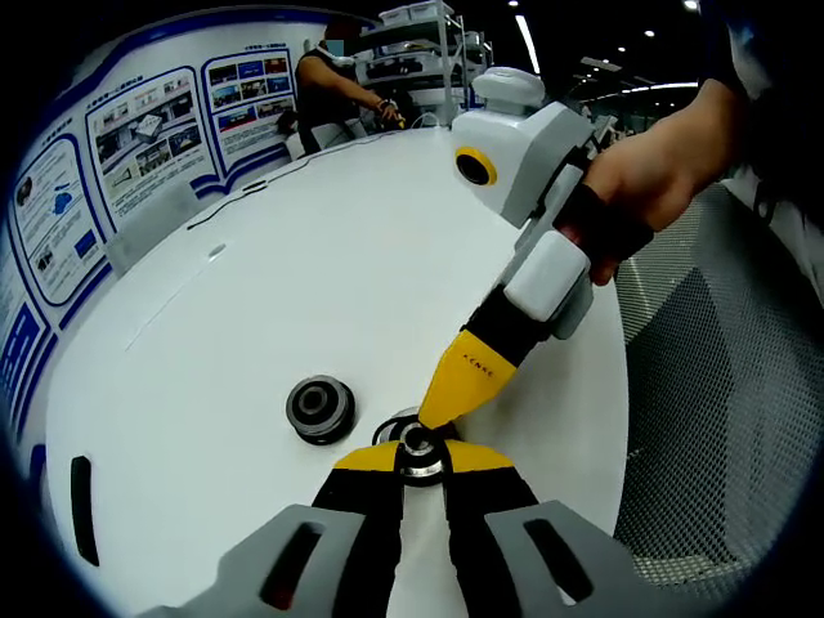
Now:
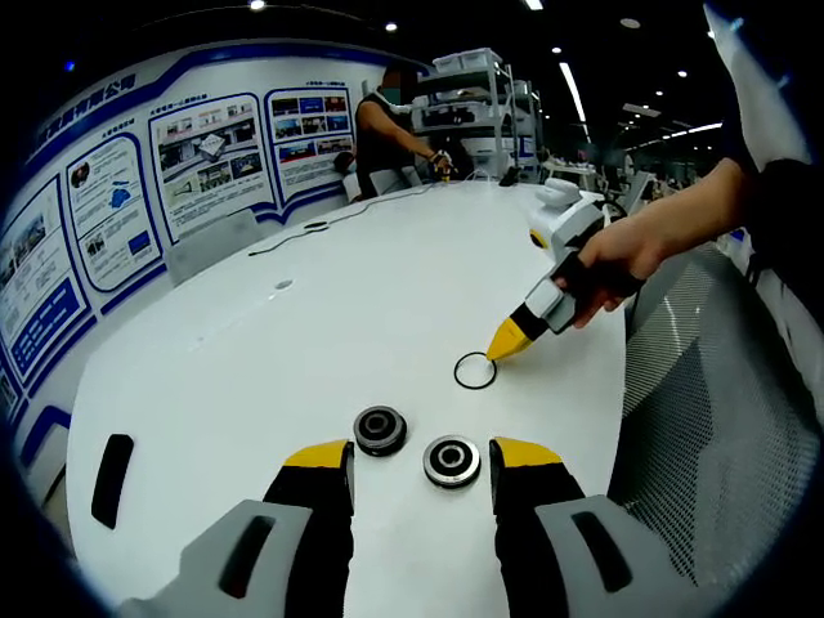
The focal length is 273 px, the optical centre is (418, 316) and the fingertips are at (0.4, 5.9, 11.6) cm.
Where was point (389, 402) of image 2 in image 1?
[330, 371]
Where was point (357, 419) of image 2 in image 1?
[290, 396]
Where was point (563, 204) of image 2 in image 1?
[525, 102]
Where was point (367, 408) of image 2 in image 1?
[303, 380]
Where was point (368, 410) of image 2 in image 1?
[304, 382]
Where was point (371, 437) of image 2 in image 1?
[308, 420]
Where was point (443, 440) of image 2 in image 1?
[402, 419]
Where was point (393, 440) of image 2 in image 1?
[337, 423]
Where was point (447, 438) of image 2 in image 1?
[407, 414]
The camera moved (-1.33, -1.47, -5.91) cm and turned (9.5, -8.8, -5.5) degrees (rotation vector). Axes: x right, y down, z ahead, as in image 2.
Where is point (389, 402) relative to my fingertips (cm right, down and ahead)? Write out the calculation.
Match in image 1: (330, 371)
Lens distortion: too large to triangulate
Depth ~ 25.6 cm
Right of the camera ~ -2.8 cm
Down from the camera ~ 8.4 cm
From the fingertips = (right, down, depth) - fingertips = (-2.8, 8.4, 25.6) - (0.4, 5.9, 11.6) = (-3.2, 2.5, 14.0) cm
Between the fingers? no
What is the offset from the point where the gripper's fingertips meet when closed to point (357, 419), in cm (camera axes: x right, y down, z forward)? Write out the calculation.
Match in image 1: (290, 396)
Lens distortion: too large to triangulate
Depth ~ 22.1 cm
Right of the camera ~ -5.3 cm
Down from the camera ~ 8.9 cm
From the fingertips = (right, down, depth) - fingertips = (-5.3, 8.9, 22.1) - (0.4, 5.9, 11.6) = (-5.7, 3.0, 10.5) cm
Between the fingers? no
